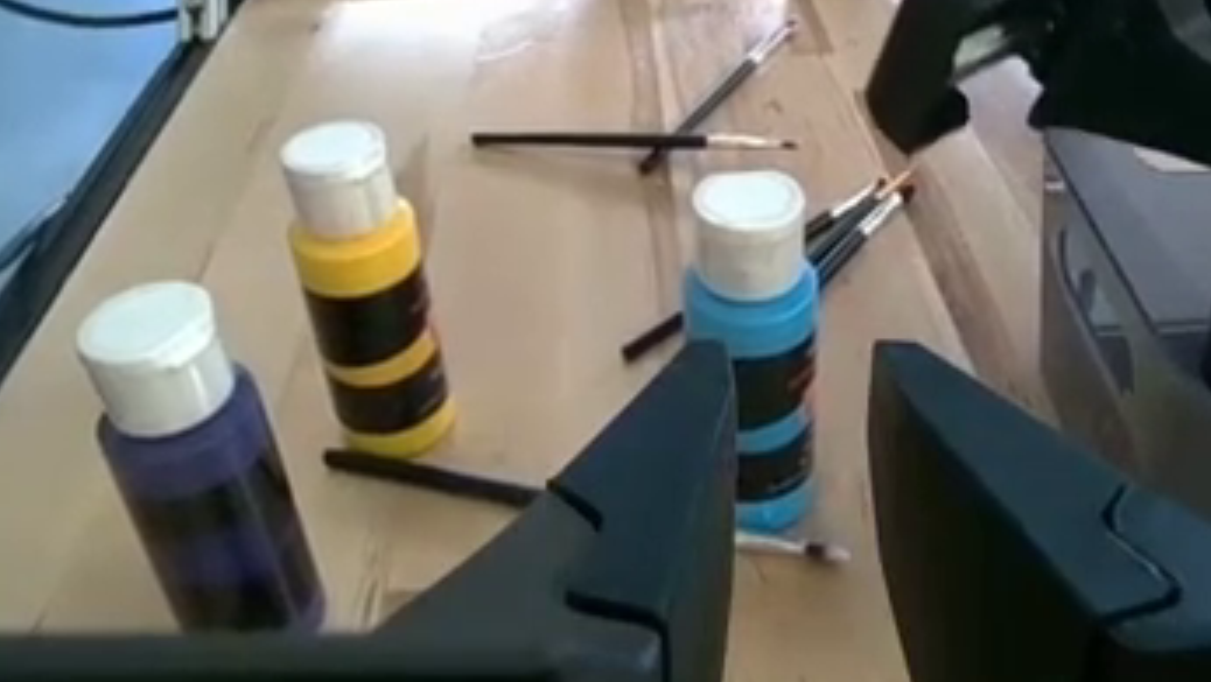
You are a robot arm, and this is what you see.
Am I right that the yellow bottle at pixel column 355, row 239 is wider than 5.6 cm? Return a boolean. False
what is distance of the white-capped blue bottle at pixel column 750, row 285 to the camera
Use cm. Roughly 26.5 cm
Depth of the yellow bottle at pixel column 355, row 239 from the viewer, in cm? Roughly 29.6 cm
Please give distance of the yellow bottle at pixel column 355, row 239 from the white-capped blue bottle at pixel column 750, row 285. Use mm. Roughly 107 mm
